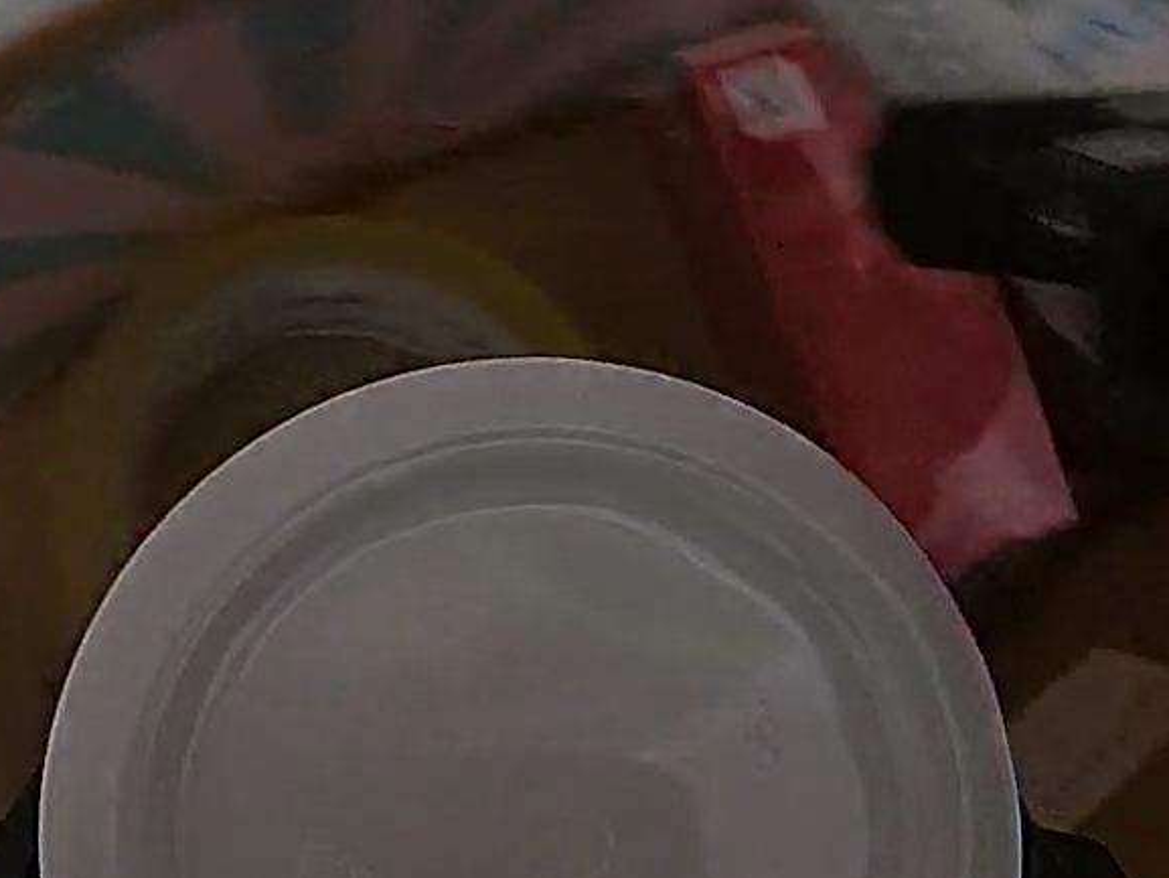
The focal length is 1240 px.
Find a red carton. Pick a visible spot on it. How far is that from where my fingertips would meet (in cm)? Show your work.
Where the fingertips would meet: at (523, 749), depth ≈ 13.1 cm
Red carton: at (902, 368), depth ≈ 21.2 cm
Ahead = object depth - fingertip depth = 21.2 - 13.1 = 8.1 cm
Right of the fingertips ≈ 6.7 cm
Down from the fingertips ≈ -4.5 cm
Distance = √(ahead² + right² + down²) = √(8.1² + 6.7² + (-4.5)²) = 11.4 cm
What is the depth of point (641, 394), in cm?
9.9
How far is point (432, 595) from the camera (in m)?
0.095
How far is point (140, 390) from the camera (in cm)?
19.5
